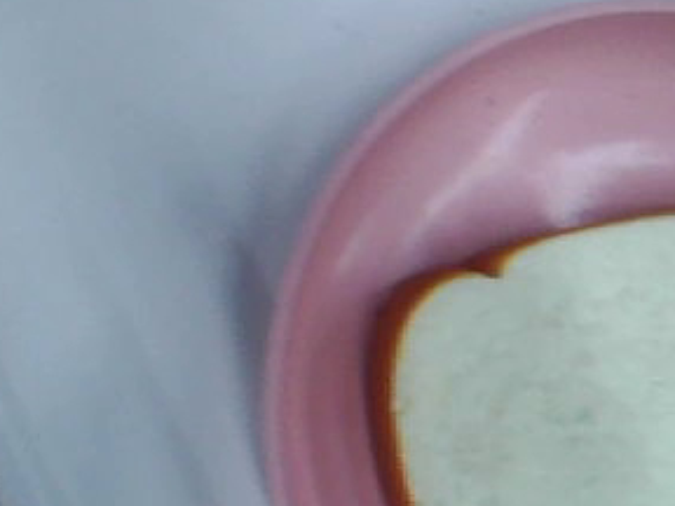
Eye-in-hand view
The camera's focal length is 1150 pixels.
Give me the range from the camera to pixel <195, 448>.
approx. 28.3 cm
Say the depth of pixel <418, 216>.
approx. 29.4 cm
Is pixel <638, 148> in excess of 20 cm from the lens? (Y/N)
Y
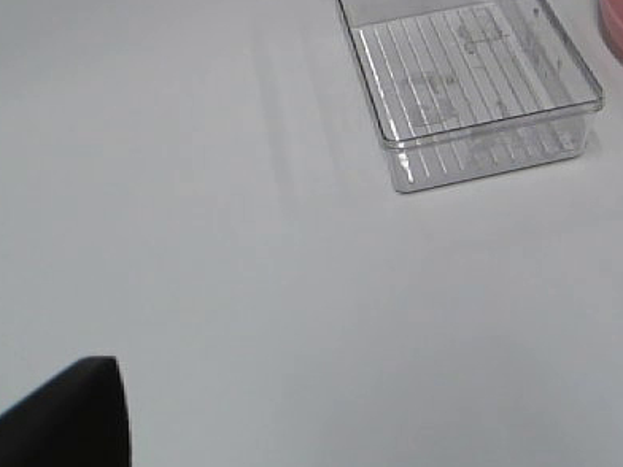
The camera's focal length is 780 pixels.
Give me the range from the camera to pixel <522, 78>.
approx. 52.6 cm
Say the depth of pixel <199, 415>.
approx. 40.0 cm
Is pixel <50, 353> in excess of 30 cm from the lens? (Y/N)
Y
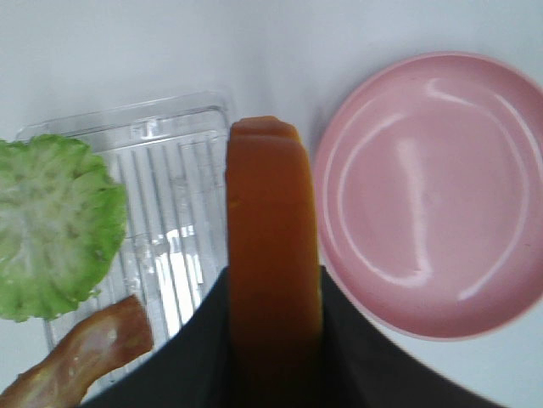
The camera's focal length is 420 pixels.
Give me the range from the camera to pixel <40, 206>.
approx. 26.0 cm
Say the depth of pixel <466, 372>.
approx. 33.6 cm
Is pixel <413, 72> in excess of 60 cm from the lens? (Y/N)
N
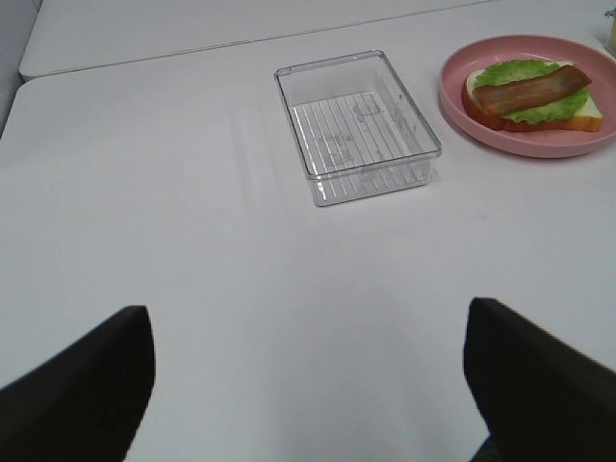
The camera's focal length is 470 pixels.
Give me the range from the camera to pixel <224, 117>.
approx. 58.4 cm
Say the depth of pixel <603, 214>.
approx. 45.1 cm
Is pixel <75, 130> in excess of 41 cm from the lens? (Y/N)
Y
